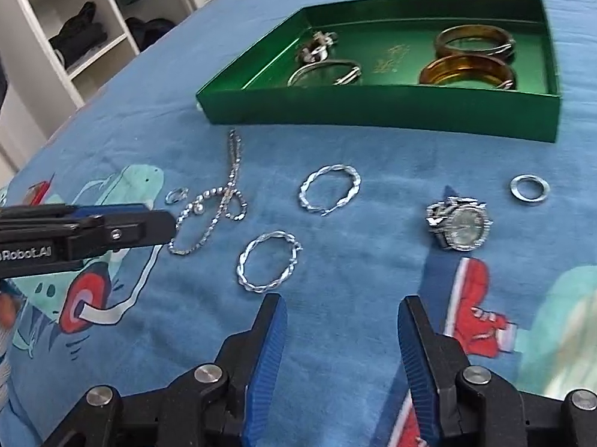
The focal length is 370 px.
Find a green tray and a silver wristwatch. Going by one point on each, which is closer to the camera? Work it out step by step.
Green tray: pixel (385, 33), depth ≈ 37.7 cm
Silver wristwatch: pixel (458, 222), depth ≈ 18.2 cm
Comparison: 18.2 < 37.7
Answer: silver wristwatch
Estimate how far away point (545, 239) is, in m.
0.166
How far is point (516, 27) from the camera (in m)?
0.325
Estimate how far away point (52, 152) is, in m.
0.513
